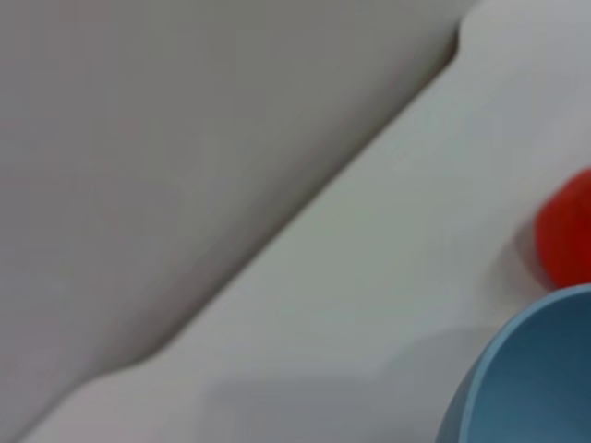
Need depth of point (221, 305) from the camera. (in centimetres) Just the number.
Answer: 34.2
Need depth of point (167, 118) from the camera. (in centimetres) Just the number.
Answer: 28.5
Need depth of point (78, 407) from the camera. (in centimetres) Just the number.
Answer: 32.0
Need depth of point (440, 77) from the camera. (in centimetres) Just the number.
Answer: 42.7
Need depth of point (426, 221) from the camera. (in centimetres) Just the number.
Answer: 35.0
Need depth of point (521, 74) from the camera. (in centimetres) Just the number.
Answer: 41.1
